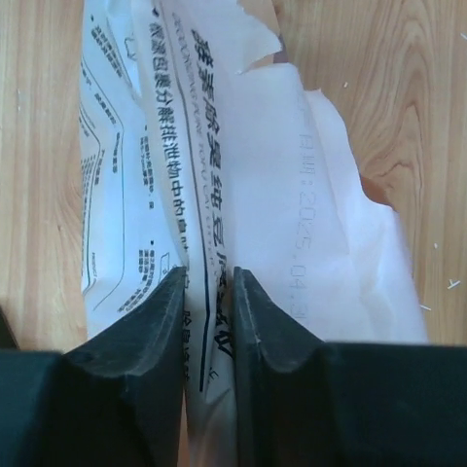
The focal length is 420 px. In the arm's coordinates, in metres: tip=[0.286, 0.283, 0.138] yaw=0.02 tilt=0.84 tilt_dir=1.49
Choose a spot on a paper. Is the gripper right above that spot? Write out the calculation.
Paper: at (223, 189)
Going straight down, the gripper lands at: (192, 281)
Offset right in the image ≈ 0.012 m
Offset up in the image ≈ 0.033 m
Image right, in the arm's axes = (cos(yaw), sin(yaw)) = (cos(0.02), sin(0.02)) = (1.000, 0.020)
Image up, in the arm's axes = (-sin(yaw), cos(yaw)) = (-0.020, 1.000)
Move = offset right × image right + offset up × image up = 0.012 × (1.000, 0.020) + 0.033 × (-0.020, 1.000) = (0.011, 0.033) m
New position = tip + move = (0.286, 0.283) + (0.011, 0.033) = (0.297, 0.316) m
Length of the move = √(0.011² + 0.033²) = 0.035 m
Lined up (within 0.02 m)? 0.035 ≥ 0.02, so no
